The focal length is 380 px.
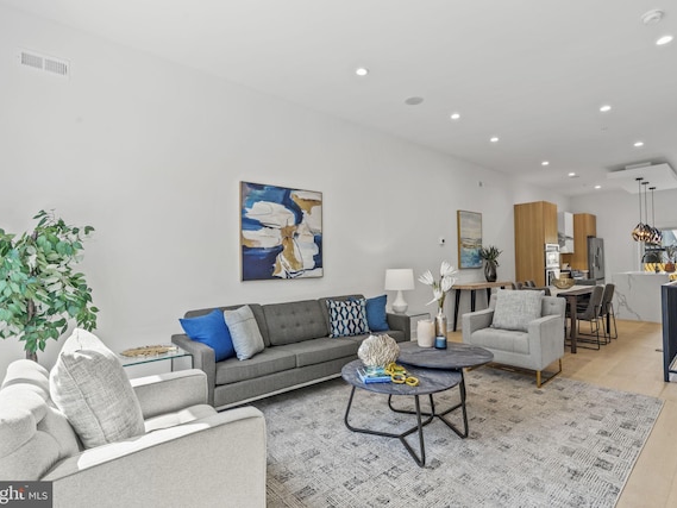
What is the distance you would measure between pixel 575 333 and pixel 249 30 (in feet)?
17.2

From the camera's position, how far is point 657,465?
7.53 ft

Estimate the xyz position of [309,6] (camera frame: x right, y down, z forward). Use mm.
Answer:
(-207, -1819, 2798)

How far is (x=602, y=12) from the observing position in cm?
280

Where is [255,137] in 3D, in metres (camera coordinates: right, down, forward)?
(-0.90, -1.27, 4.16)

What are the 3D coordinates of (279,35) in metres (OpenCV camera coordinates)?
(-0.49, -1.82, 3.16)

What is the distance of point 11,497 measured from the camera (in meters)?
1.21

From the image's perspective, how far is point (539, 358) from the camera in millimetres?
3627

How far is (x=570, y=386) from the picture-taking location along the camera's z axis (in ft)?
12.2

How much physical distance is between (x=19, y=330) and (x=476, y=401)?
3493 mm

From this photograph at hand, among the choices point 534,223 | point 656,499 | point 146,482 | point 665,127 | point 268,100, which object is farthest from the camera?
point 534,223

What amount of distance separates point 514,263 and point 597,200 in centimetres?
408

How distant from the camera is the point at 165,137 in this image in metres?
3.57

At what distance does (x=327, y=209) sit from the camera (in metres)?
4.77

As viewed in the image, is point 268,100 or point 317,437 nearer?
point 317,437

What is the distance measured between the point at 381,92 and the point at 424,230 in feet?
8.39

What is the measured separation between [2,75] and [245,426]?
10.3 feet

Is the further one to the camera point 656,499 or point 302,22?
point 302,22

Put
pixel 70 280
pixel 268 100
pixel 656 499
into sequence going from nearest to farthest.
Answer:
pixel 656 499 → pixel 70 280 → pixel 268 100

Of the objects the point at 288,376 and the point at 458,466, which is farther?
the point at 288,376

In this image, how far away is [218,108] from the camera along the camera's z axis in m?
3.90

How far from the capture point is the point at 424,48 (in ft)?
10.9

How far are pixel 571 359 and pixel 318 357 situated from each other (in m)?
3.33
